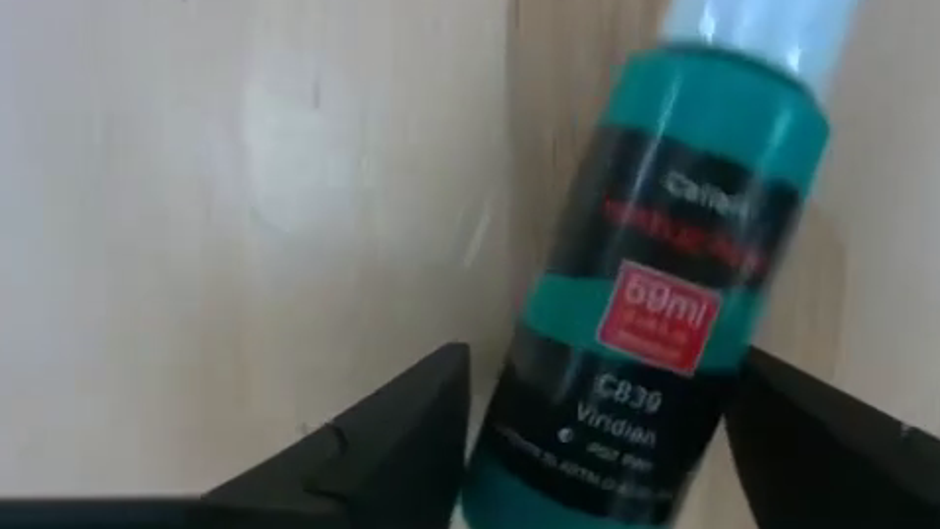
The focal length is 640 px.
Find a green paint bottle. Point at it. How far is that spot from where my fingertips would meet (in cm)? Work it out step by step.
Where the fingertips would meet: at (610, 363), depth ≈ 11.0 cm
Green paint bottle: at (673, 286), depth ≈ 8.0 cm
Forward = object depth - fingertip depth = 8.0 - 11.0 = -3.0 cm
Right of the fingertips ≈ 0.5 cm
Down from the fingertips ≈ -1.5 cm
Distance = √(forward² + right² + down²) = √((-3.0)² + 0.5² + (-1.5)²) = 3.4 cm
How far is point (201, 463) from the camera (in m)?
0.12
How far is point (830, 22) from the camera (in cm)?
8.4
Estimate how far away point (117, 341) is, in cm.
11.2
